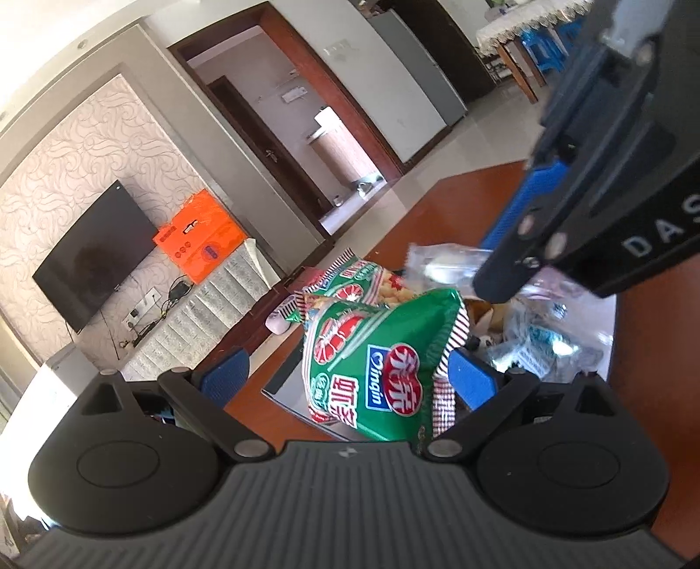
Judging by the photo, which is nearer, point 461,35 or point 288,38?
point 288,38

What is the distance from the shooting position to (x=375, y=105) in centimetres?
261.1

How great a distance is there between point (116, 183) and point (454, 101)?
128.58 inches

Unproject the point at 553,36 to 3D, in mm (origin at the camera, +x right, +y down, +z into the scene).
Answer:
(2210, -2574, 2308)

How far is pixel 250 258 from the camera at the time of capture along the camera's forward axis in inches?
70.19

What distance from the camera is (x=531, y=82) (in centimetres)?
254.2

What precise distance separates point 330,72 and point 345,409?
2.854m

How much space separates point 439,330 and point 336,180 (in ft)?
12.472

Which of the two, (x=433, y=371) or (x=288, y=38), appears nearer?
(x=433, y=371)

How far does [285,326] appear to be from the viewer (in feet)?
5.756

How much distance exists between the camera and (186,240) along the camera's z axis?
5.348 feet

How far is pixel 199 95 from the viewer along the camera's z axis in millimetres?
1930

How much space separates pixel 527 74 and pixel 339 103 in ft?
7.066

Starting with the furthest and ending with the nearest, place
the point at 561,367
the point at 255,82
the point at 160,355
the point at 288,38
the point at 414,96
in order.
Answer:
the point at 255,82 > the point at 414,96 > the point at 288,38 > the point at 160,355 > the point at 561,367

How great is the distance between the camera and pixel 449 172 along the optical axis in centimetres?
209.7

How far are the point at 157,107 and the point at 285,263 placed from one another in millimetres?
1508

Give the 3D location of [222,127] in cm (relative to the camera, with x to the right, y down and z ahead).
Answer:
(-90.9, -103.4, 203.6)

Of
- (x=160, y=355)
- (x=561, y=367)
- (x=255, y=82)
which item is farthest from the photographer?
(x=255, y=82)

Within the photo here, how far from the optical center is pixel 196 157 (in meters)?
1.973

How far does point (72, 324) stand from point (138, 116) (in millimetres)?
1515

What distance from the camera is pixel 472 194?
44.1 cm

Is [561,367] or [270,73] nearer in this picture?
[561,367]

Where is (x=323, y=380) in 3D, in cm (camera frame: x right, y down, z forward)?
(-1.5, 6.1, 17.9)
